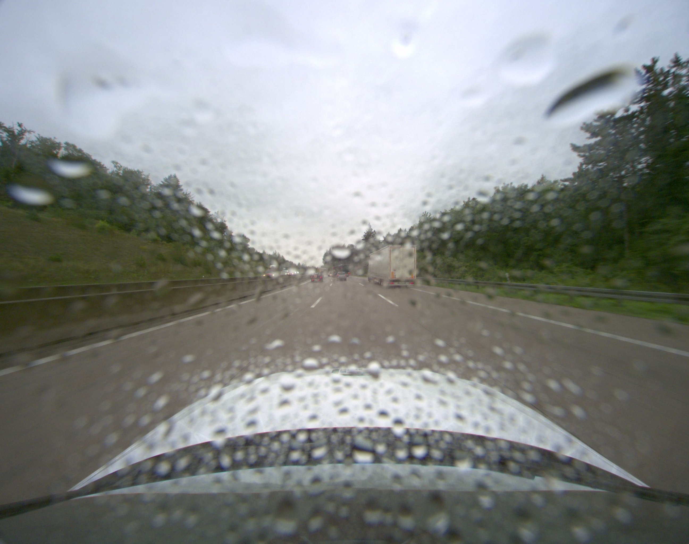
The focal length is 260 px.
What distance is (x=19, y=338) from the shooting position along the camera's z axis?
5276mm

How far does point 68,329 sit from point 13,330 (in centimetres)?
99

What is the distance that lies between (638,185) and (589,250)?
600cm

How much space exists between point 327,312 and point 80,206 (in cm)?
8127

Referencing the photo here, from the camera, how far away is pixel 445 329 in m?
6.69

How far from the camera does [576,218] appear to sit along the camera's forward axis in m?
28.7

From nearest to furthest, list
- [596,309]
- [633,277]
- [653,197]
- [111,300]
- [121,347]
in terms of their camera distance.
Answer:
1. [121,347]
2. [111,300]
3. [596,309]
4. [633,277]
5. [653,197]

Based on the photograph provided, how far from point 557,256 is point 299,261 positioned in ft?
103

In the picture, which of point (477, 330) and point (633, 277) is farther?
point (633, 277)

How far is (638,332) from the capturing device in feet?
19.7

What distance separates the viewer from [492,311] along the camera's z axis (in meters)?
9.49

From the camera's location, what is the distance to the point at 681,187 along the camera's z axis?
18060 mm

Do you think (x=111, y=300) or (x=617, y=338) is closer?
(x=617, y=338)

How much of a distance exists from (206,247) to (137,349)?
79.2 m

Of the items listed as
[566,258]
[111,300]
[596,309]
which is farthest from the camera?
[566,258]

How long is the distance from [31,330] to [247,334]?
4.32 m

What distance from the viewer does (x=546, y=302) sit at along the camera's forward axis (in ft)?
38.5

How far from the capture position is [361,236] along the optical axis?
23.0 meters

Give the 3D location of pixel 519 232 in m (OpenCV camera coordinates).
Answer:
(22.30, -4.95, 33.83)

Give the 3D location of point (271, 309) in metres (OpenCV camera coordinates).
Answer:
(-3.40, 1.66, 11.26)

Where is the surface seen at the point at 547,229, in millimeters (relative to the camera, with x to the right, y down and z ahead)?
(22520, -4582, 29284)

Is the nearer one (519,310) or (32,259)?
(519,310)

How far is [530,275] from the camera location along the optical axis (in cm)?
2381
